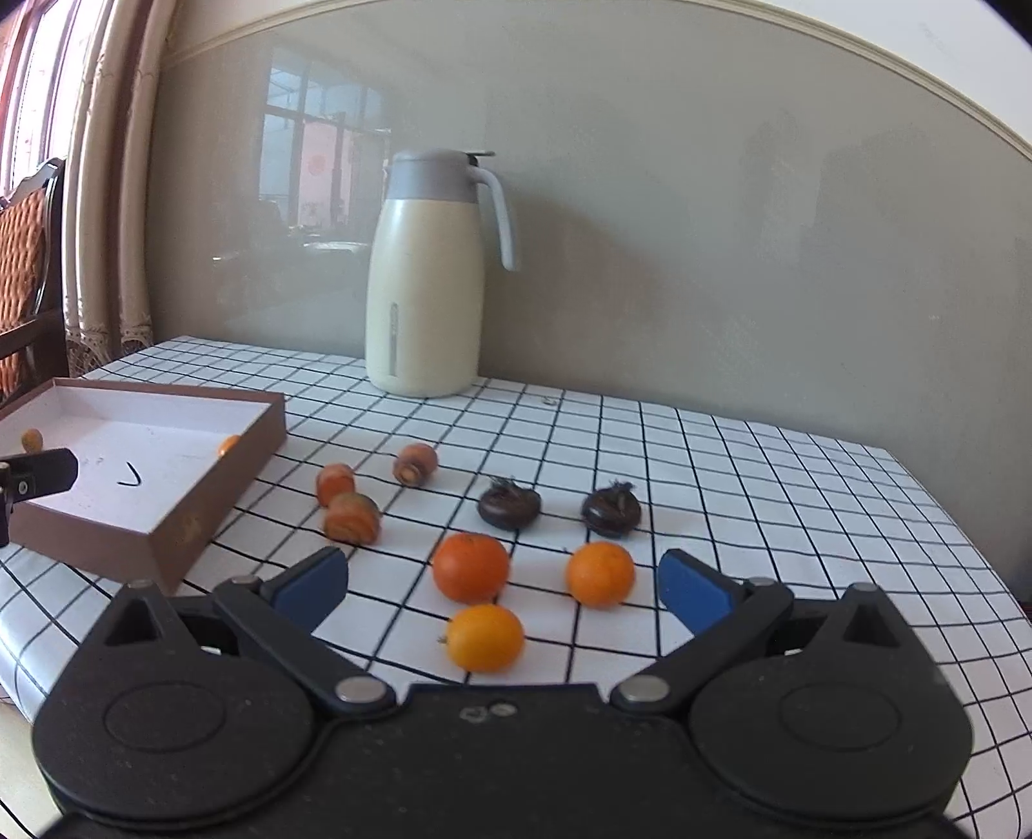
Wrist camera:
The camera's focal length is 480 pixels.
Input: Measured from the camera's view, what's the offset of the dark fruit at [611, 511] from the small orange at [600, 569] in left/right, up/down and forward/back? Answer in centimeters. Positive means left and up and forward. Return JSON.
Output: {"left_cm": -2.0, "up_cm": 2.2, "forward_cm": 6.7}
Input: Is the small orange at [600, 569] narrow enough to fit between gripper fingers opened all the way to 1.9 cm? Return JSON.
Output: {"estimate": false}
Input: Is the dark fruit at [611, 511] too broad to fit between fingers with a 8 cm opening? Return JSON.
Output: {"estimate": false}
